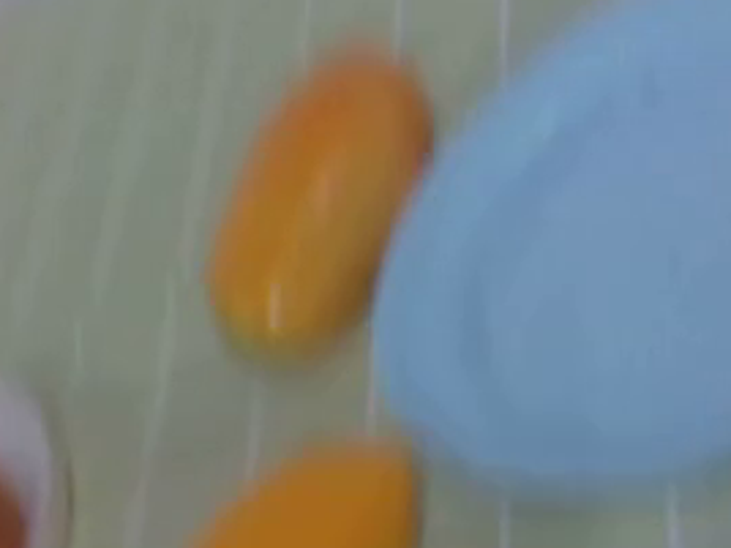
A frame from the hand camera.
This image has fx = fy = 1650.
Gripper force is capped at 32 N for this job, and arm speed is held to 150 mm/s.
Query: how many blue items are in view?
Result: one
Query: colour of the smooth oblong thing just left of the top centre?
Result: orange, a bit yellowish
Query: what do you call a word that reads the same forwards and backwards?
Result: It's called a palindrome.
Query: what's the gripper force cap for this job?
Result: The gripper force is capped at 32 N.
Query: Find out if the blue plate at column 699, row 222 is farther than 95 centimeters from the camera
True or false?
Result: False.
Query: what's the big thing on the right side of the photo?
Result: a plate
